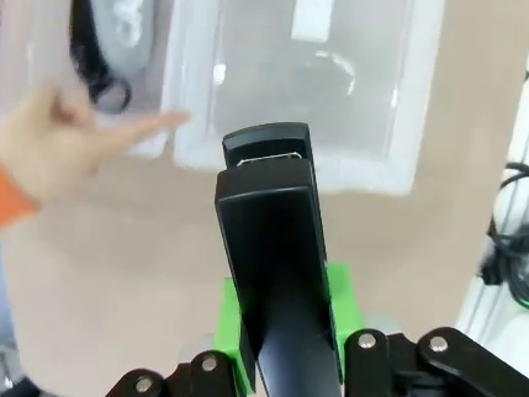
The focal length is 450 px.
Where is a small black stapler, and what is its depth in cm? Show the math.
Location: (274, 276)
Opposite edges: (233, 281), (326, 268)
Apparent size = √((326 - 233)² + (281 - 268)²) = 94 px
Physical size ≈ 2.6 cm
Distance = focal length × physical size / apparent size = 450 × 2.6 / 94 = 12.4 cm
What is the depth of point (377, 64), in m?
0.428
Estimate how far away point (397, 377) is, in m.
0.100
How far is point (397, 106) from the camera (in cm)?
43.3
